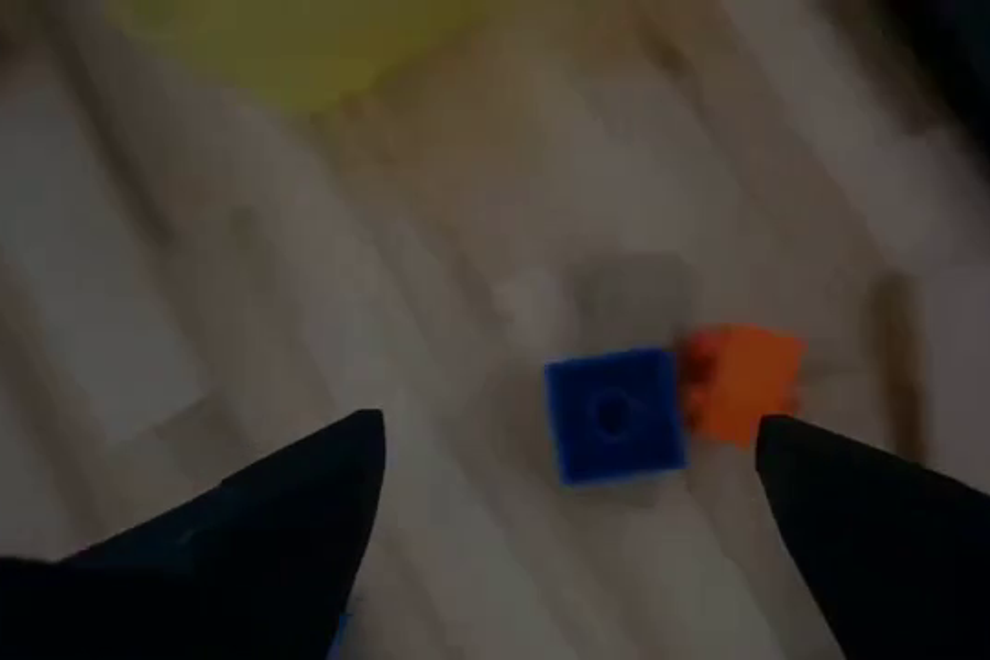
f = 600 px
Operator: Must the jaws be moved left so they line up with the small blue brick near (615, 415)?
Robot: No.
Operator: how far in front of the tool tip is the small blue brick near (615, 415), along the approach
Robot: Approximately 42 mm.
